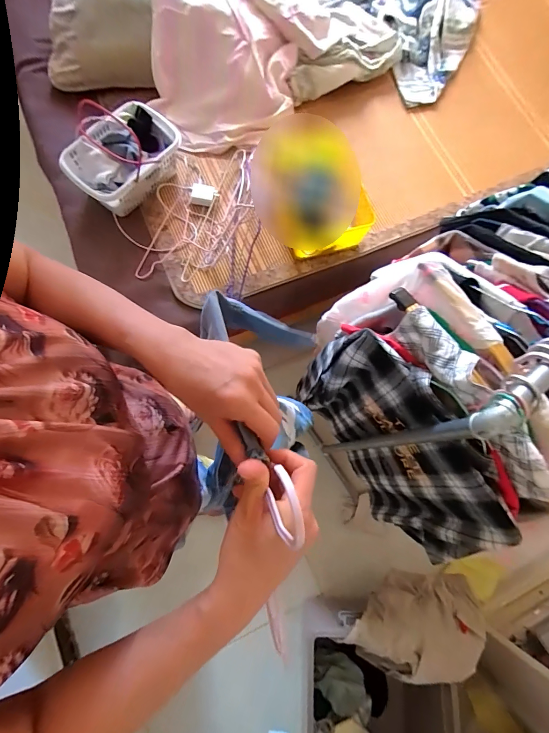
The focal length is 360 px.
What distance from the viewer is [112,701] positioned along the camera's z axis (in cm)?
25.5

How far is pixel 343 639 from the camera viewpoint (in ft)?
3.000

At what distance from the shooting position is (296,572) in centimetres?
125.6

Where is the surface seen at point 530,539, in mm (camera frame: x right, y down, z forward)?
(917, 617, 1277)

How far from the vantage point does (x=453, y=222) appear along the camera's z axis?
2.279ft

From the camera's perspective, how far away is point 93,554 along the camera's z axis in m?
0.266

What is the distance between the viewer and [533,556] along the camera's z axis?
1235 mm

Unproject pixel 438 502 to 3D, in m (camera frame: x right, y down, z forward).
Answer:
(0.293, 0.244, 0.640)

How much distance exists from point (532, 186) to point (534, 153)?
2.224 ft

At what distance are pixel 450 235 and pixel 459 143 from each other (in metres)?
0.755

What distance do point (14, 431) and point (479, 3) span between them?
1739mm

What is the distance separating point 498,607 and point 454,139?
150.3cm

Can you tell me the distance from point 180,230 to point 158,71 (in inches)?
17.59

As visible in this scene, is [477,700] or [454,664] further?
[477,700]

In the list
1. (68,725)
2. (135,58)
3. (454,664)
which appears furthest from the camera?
(135,58)

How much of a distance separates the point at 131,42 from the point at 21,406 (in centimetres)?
119.0

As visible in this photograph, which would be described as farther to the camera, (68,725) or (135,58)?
(135,58)

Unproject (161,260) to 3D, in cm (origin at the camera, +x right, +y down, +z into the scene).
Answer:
(-29.8, -27.8, 93.9)

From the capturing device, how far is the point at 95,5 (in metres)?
0.959

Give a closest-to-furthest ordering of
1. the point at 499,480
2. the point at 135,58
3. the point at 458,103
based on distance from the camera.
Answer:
the point at 499,480 → the point at 135,58 → the point at 458,103

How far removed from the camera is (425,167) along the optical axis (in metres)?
1.043

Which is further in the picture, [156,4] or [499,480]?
[156,4]

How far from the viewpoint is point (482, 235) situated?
62.5 cm
